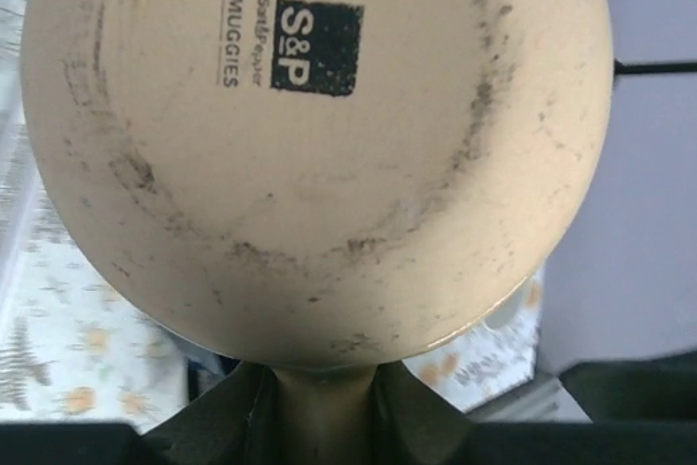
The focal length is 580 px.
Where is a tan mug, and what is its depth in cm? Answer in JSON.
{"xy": [318, 95], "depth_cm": 7.6}
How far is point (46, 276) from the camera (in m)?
0.355
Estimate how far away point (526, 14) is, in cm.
7.5
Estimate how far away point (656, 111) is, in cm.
69.2
